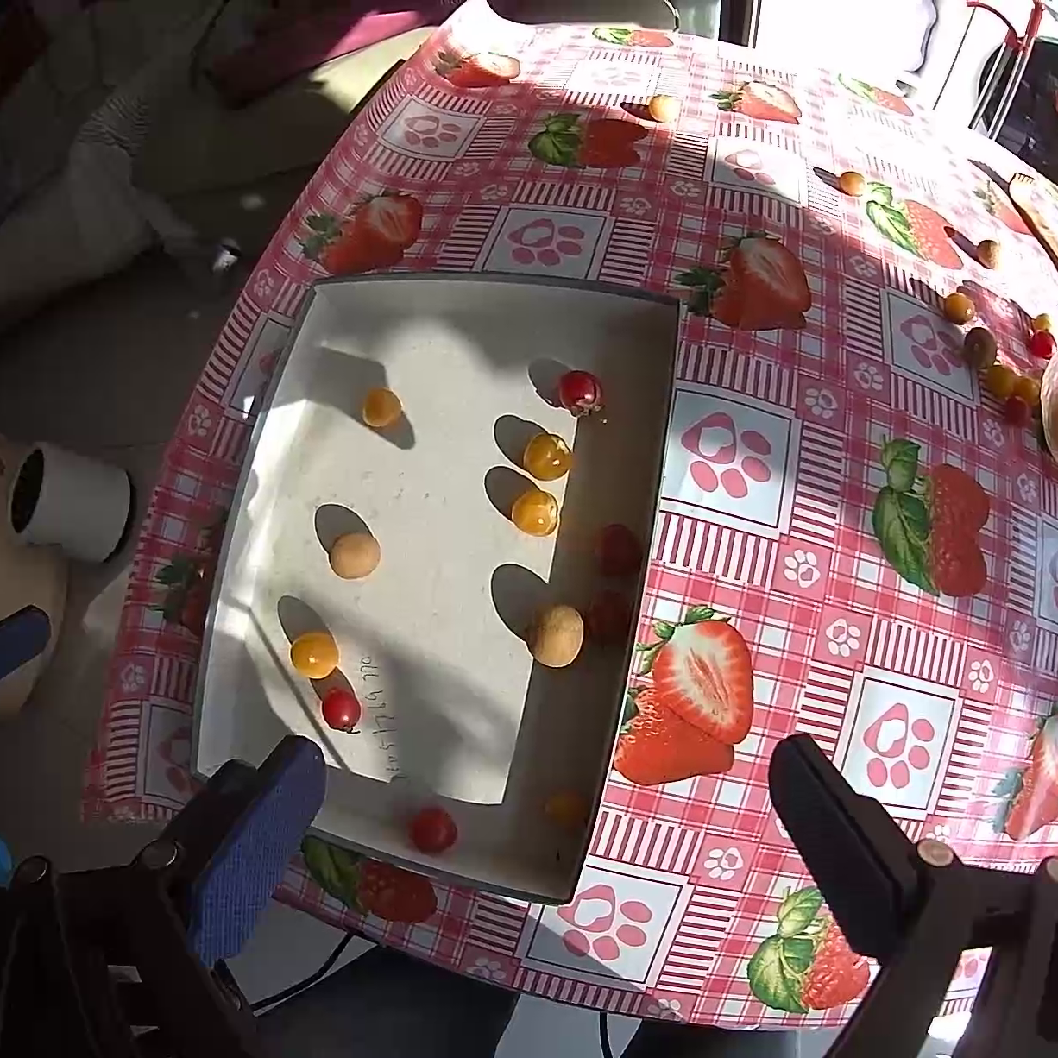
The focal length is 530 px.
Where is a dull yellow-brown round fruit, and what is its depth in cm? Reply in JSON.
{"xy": [556, 632], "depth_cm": 22.4}
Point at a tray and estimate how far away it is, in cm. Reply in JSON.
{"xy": [469, 726], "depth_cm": 24.7}
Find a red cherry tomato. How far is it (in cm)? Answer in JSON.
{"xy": [431, 828], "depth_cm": 22.9}
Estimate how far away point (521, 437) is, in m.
0.26
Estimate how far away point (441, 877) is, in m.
0.21
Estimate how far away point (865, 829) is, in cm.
7.3
